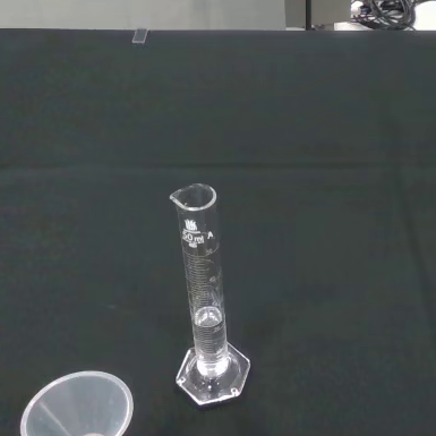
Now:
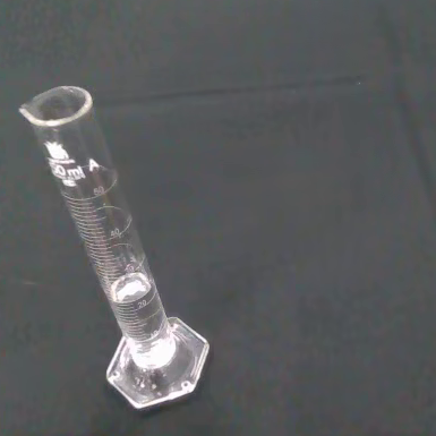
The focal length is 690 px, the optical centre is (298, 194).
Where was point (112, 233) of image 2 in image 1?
[210, 280]
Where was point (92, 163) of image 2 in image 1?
[210, 234]
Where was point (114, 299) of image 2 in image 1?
[197, 323]
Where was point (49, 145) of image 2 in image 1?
[187, 221]
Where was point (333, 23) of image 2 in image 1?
[347, 115]
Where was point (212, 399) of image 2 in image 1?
[252, 402]
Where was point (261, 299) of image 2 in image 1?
[288, 333]
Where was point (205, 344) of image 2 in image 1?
[248, 363]
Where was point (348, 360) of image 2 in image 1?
[351, 383]
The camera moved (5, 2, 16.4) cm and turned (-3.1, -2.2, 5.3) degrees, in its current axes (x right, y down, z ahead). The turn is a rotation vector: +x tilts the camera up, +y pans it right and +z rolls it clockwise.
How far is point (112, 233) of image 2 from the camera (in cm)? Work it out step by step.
Match in image 1: (210, 280)
Lens distortion: small
Without the rotation = (210, 280) rotated by (3.1, 2.2, -5.3) degrees = (244, 249)
Shift in x = 244 - 112 = 132 px
Pixels from centre = 244 - 298 = -54 px
Depth = (focal length · move right - pixels from centre · move ahead) / shift = (690 · 5 - (-54) · 16.4) / 132 = (3450 - (-885.6)) / 132 = 4335.6 / 132 = 32.8 cm
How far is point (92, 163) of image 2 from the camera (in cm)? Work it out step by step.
Match in image 1: (210, 234)
Lens distortion: small
Without the rotation = (210, 234) rotated by (3.1, 2.2, -5.3) degrees = (239, 203)
Shift in x = 239 - 92 = 147 px
Pixels from centre = 239 - 298 = -59 px
Depth = (focal length · move right - pixels from centre · move ahead) / shift = (690 · 5 - (-59) · 16.4) / 147 = (3450 - (-967.6)) / 147 = 4417.6 / 147 = 30.1 cm
